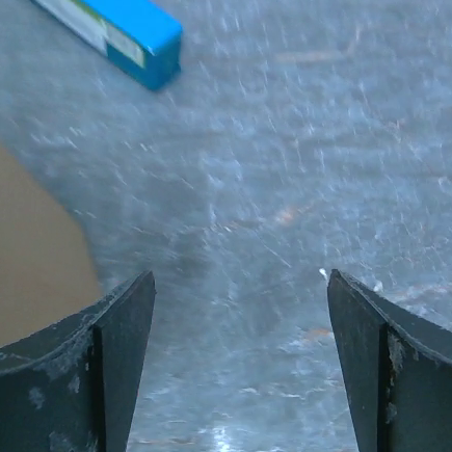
What distance is the blue carton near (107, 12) from the robot's fingertips?
[1] 13.4 cm
[2] 28.7 cm
Answer: [2]
